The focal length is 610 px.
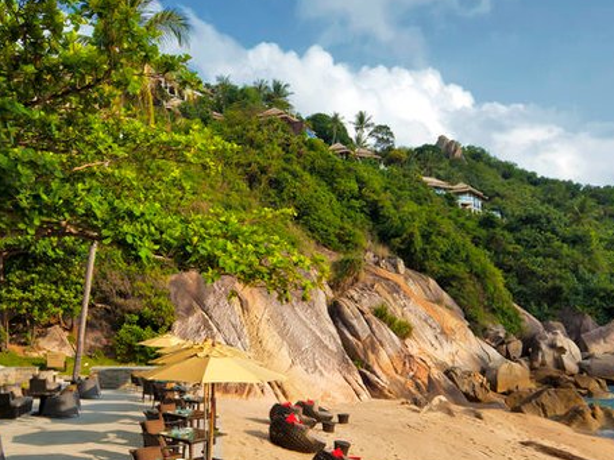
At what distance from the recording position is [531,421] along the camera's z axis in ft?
87.9

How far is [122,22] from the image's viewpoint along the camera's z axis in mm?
10380

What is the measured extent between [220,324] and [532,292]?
40.2m

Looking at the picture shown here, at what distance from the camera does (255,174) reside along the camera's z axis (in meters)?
46.7

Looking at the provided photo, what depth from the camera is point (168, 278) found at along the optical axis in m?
30.0

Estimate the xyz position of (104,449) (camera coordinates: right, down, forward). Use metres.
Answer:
(-4.39, 4.76, 12.50)

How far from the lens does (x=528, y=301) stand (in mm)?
59283

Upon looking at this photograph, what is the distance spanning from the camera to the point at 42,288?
26020mm

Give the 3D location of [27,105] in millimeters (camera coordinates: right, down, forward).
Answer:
(-5364, -2351, 11592)

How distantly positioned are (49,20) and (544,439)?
863 inches

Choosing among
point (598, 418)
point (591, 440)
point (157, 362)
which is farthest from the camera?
point (598, 418)

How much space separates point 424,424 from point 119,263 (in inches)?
607

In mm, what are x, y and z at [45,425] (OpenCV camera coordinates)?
(-6650, 4952, 14582)

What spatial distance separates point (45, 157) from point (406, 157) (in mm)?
67857

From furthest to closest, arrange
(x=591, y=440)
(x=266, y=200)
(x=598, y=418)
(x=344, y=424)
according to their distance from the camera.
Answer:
(x=266, y=200) > (x=598, y=418) > (x=591, y=440) > (x=344, y=424)

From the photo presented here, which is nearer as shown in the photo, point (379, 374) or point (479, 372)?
point (379, 374)

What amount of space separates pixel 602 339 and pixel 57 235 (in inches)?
2116

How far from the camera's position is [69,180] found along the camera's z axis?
13.1m

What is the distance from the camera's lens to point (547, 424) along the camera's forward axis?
27.0 meters

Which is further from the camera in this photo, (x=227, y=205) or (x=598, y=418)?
(x=227, y=205)

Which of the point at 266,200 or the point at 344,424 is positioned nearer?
the point at 344,424

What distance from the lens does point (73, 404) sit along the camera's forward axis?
1602 centimetres

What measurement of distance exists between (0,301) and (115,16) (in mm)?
20002
